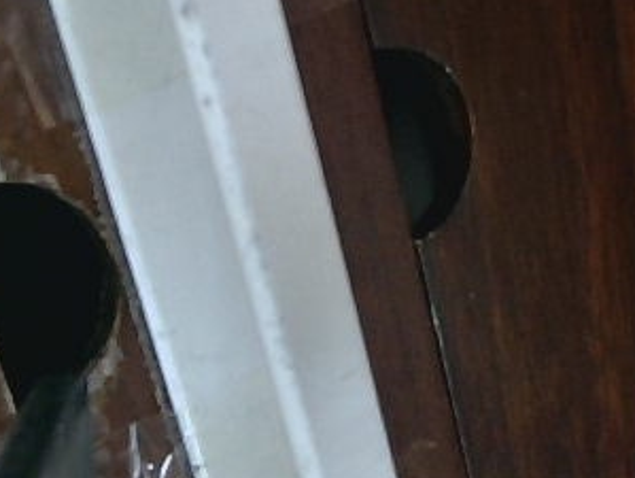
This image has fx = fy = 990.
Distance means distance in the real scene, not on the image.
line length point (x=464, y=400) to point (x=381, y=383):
23 mm
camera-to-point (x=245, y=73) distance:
132 mm
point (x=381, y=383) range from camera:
197 mm
